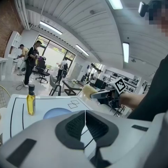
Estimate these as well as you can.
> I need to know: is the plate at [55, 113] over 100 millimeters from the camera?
Yes
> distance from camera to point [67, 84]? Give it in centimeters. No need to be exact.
164 centimeters
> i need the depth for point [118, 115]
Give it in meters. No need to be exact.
2.32 meters
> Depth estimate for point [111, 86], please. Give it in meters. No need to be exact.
0.26 meters
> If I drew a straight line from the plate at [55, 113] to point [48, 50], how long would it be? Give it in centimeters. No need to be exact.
451 centimeters
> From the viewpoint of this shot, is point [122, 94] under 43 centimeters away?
Yes
